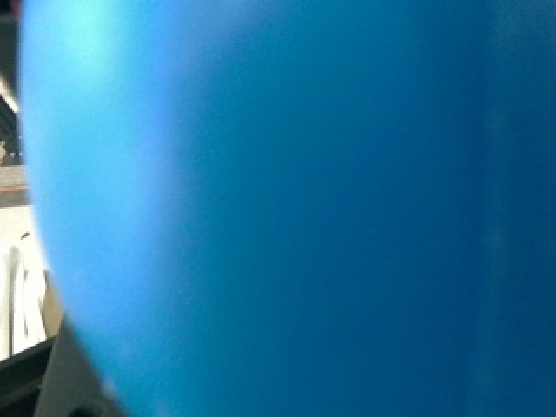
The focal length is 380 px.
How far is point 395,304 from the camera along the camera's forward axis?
0.143 ft

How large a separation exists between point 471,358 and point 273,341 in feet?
0.075

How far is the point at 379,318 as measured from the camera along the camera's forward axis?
44mm

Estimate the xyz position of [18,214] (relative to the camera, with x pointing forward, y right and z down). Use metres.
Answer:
(1.134, -0.811, 0.019)

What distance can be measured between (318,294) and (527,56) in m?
0.033

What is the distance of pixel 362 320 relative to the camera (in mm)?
44

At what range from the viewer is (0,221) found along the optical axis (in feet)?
3.671

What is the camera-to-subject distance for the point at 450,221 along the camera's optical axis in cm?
4.2

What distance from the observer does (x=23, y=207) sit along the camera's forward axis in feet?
3.793

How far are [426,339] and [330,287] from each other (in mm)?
12

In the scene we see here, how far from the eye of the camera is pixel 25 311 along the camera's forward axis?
1.127 ft

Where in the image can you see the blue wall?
(327, 209)

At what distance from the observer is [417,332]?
44 mm

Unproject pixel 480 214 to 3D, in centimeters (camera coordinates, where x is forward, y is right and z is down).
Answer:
(4.2, 2.2, 0.1)
